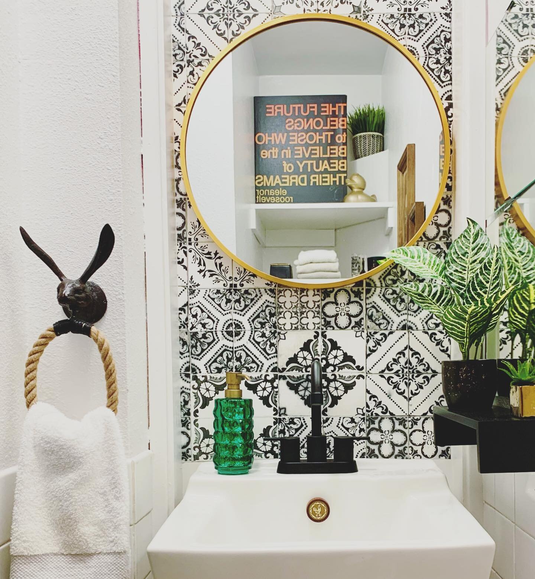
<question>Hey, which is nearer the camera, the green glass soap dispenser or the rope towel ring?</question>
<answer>The rope towel ring is the nearer one.</answer>
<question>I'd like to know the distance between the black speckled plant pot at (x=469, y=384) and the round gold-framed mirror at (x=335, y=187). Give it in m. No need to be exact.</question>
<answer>The distance is about 0.5 m.</answer>
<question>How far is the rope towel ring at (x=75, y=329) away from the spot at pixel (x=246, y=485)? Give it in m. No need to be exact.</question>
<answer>0.5 m or so.</answer>
